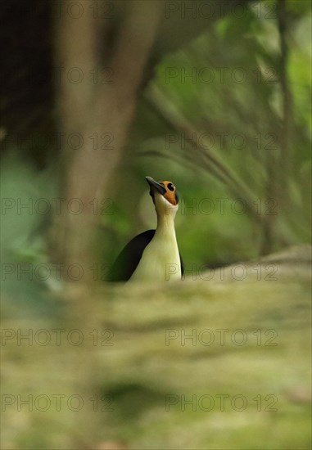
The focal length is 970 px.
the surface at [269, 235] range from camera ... 185 centimeters
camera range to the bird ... 171 centimeters
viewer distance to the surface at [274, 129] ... 192 centimeters
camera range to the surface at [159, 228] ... 174 centimeters
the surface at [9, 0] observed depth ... 166 centimeters
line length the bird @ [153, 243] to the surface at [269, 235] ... 26 centimeters
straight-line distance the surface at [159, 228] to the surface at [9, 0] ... 47 centimeters
